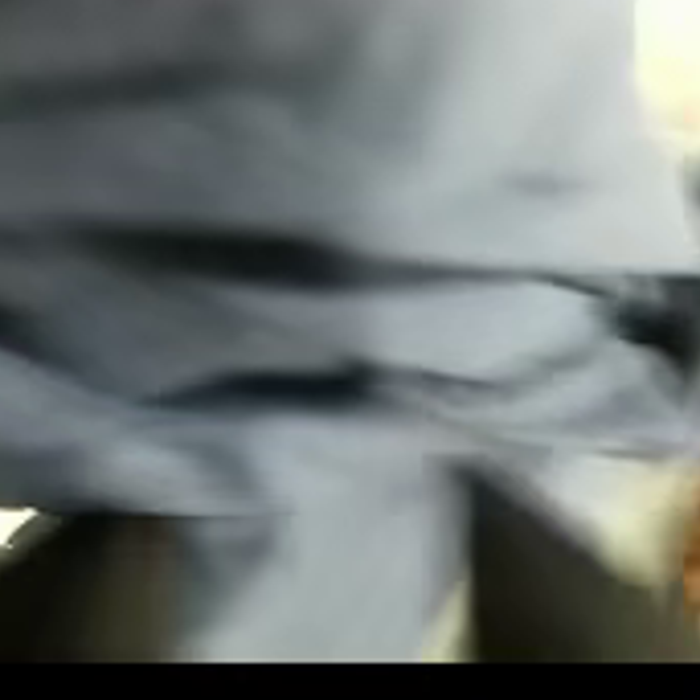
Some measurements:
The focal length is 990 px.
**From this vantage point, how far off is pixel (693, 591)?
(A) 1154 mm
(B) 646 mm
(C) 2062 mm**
B

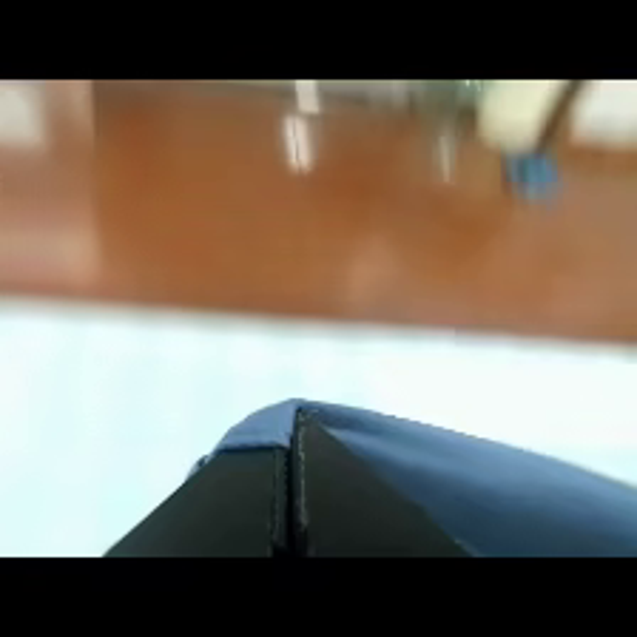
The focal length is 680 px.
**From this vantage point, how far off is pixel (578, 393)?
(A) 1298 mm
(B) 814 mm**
B

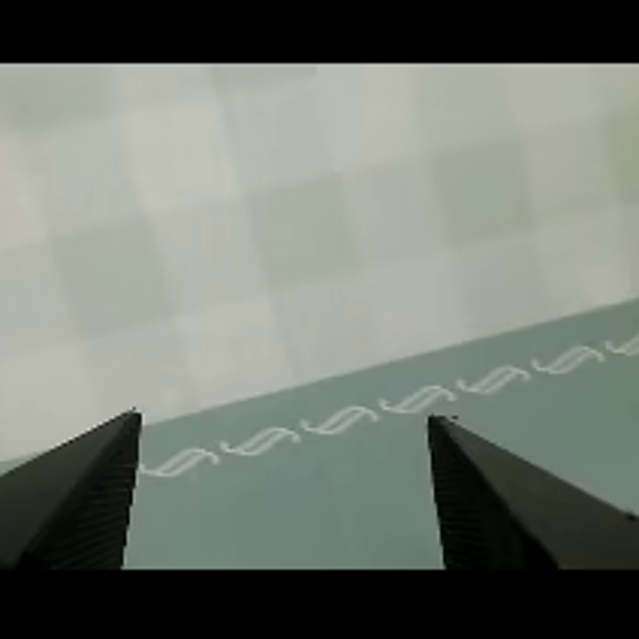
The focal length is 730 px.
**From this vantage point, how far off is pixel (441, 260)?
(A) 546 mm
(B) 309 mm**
B

